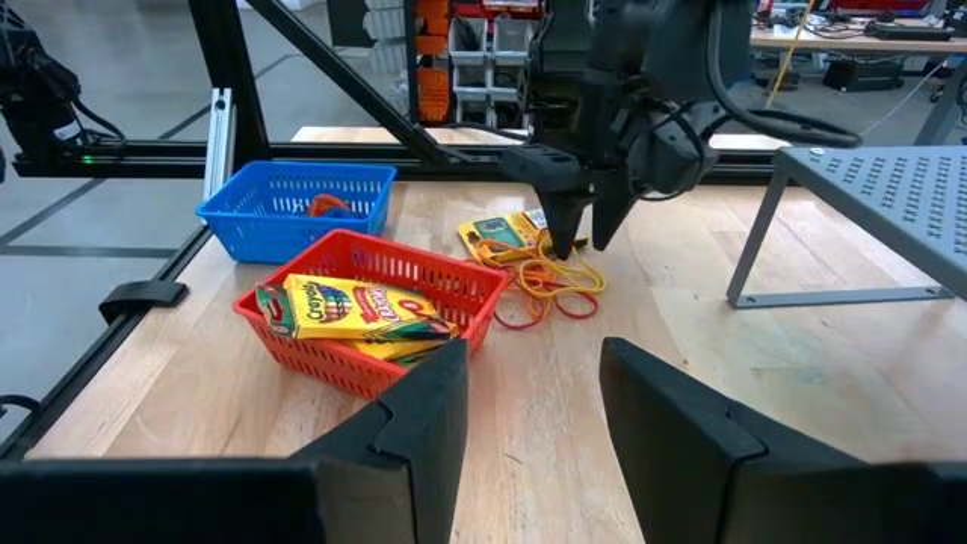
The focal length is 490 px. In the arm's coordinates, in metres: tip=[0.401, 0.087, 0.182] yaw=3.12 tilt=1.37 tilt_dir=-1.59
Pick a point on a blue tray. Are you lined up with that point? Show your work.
Blue tray: pixel (257, 227)
Spot straight below the gripper: below the picture
Offset right in the picture ≈ -0.208 m
Offset up in the picture ≈ 0.293 m
Picture right, in the arm's axes = (cos(yaw), sin(yaw)) = (cos(3.12), sin(3.12)) = (-1.000, 0.022)
Picture up, in the arm's axes = (-sin(yaw), cos(yaw)) = (-0.022, -1.000)
Move = offset right × picture right + offset up × picture up = -0.208 × (-1.000, 0.022) + 0.293 × (-0.022, -1.000) = (0.202, -0.298) m
Goal = tip + move = (0.401, 0.087) + (0.202, -0.298) = (0.603, -0.211) m
Distance to move = √(0.202² + (-0.298)²) = 0.360 m
Lined up (within 0.02 m)? 0.360 ≥ 0.02, so no
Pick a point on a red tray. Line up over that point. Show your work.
Red tray: pixel (302, 348)
Spot straight below the gripper: below the picture
Offset right in the picture ≈ -0.128 m
Offset up in the picture ≈ 0.155 m
Picture right, in the arm's axes = (cos(yaw), sin(yaw)) = (cos(3.12), sin(3.12)) = (-1.000, 0.022)
Picture up, in the arm's axes = (-sin(yaw), cos(yaw)) = (-0.022, -1.000)
Move = offset right × picture right + offset up × picture up = -0.128 × (-1.000, 0.022) + 0.155 × (-0.022, -1.000) = (0.125, -0.158) m
Goal = tip + move = (0.401, 0.087) + (0.125, -0.158) = (0.526, -0.071) m
Distance to move = √(0.125² + (-0.158)²) = 0.201 m
Already lined up (within 0.02 m)? 0.201 ≥ 0.02, so no
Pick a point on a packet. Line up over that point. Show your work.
Packet: pixel (499, 234)
Spot straight below the gripper: below the picture
Offset right in the picture ≈ 0.000 m
Offset up in the picture ≈ 0.348 m
Picture right, in the arm's axes = (cos(yaw), sin(yaw)) = (cos(3.12), sin(3.12)) = (-1.000, 0.022)
Picture up, in the arm's axes = (-sin(yaw), cos(yaw)) = (-0.022, -1.000)
Move = offset right × picture right + offset up × picture up = 0.000 × (-1.000, 0.022) + 0.348 × (-0.022, -1.000) = (-0.008, -0.348) m
Goal = tip + move = (0.401, 0.087) + (-0.008, -0.348) = (0.393, -0.261) m
Distance to move = √((-0.008)² + (-0.348)²) = 0.348 m
Already lined up (within 0.02 m)? 0.348 ≥ 0.02, so no
